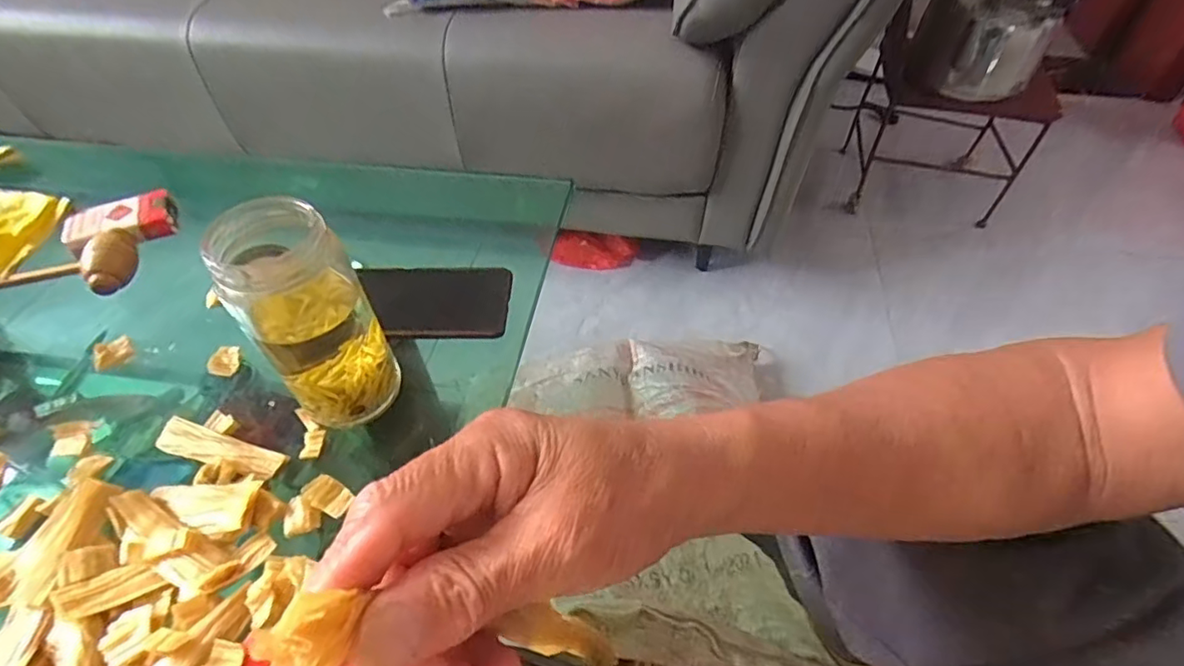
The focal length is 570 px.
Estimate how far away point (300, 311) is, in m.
0.33
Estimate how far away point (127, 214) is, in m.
0.52
